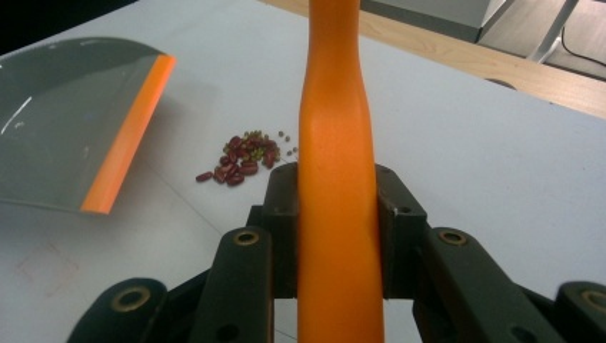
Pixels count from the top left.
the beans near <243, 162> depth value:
11 inches
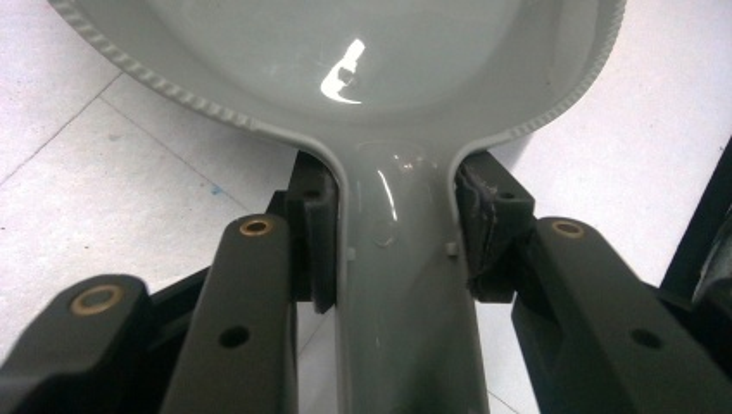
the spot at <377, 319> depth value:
3 inches
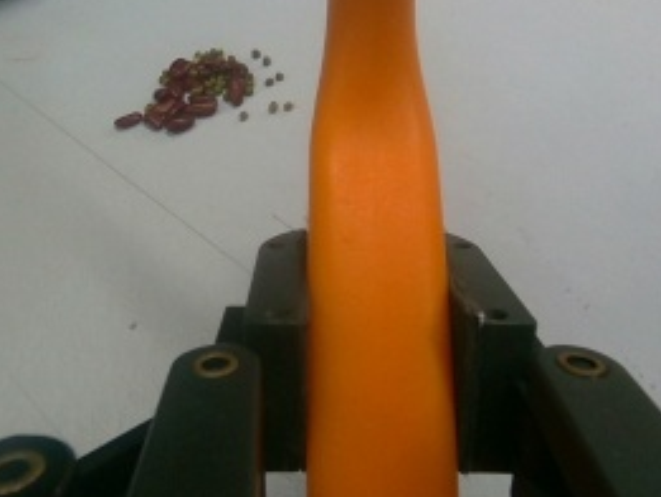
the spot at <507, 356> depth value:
3 inches
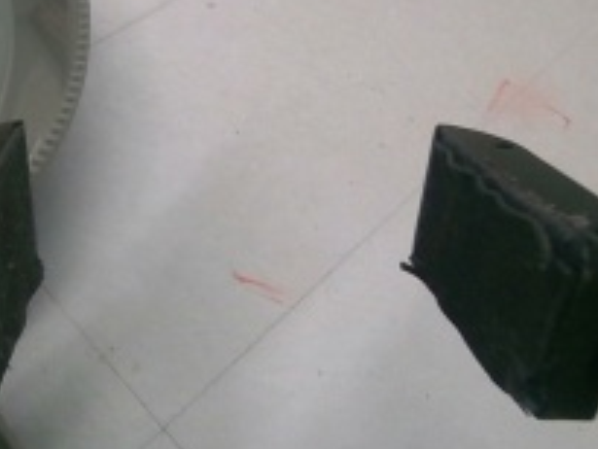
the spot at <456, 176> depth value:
4 inches
